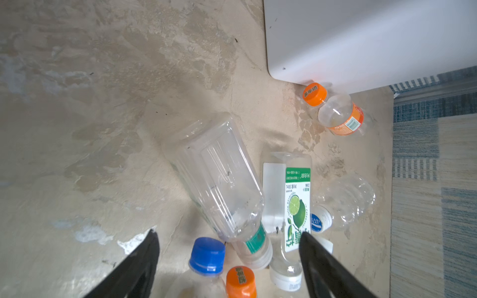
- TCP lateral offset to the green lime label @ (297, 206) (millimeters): 90 to the right
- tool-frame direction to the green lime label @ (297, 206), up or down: down
